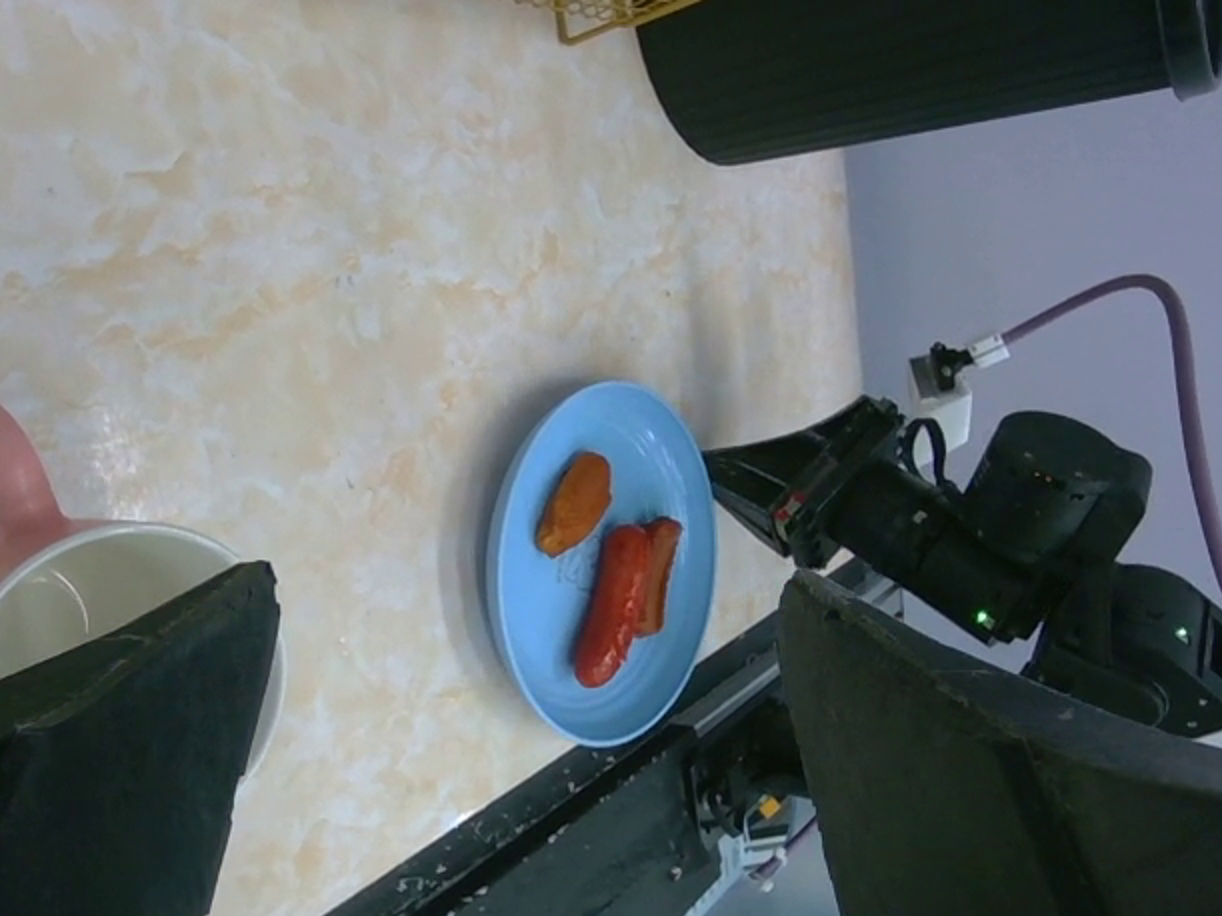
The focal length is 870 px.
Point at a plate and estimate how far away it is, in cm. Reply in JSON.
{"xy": [613, 421], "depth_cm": 49.4}
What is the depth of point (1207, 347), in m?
0.663
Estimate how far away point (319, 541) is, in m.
0.363
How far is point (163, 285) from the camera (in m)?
0.314
